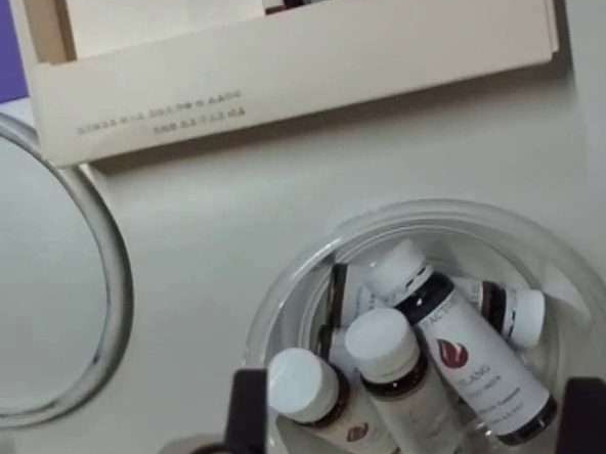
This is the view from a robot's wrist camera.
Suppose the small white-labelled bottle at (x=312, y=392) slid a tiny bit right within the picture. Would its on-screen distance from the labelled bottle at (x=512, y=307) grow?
No.
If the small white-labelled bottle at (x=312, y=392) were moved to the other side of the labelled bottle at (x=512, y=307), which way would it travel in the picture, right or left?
Right.
